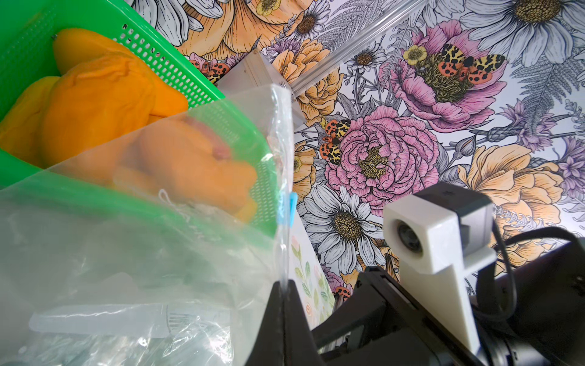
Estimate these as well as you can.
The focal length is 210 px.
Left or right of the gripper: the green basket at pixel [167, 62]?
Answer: left
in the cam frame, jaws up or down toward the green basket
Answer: up
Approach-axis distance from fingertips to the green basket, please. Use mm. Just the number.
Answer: 293
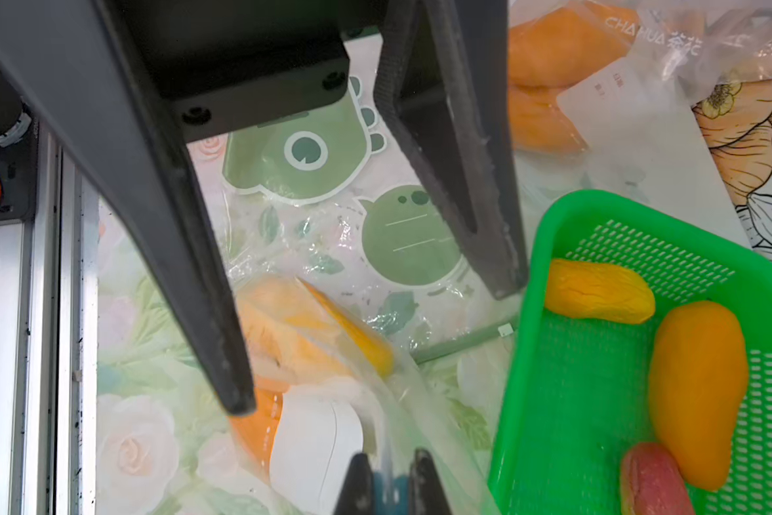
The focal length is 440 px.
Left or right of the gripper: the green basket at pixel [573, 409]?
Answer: right
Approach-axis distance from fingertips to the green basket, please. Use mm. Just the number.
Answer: 236
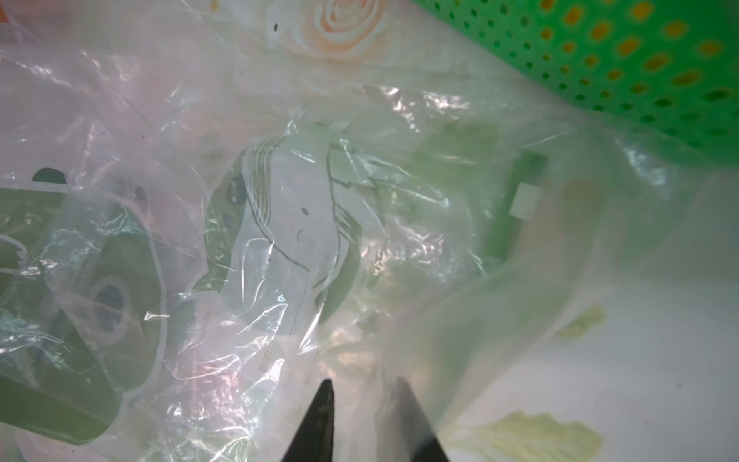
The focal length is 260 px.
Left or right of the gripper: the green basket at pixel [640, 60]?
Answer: right
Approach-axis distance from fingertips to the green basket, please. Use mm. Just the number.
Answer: 24
